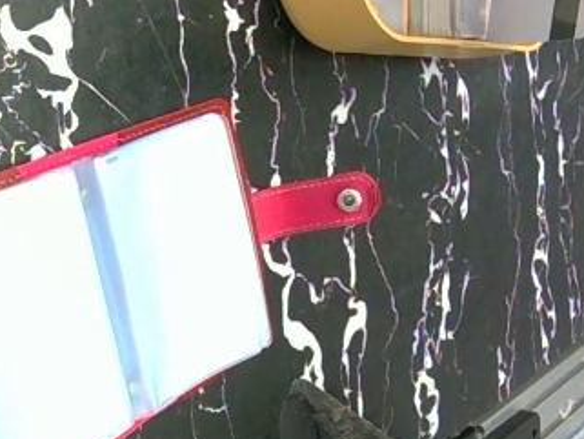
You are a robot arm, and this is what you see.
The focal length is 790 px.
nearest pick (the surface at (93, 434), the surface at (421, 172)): surface at (93, 434)
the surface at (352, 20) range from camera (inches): 12.7
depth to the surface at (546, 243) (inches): 22.5
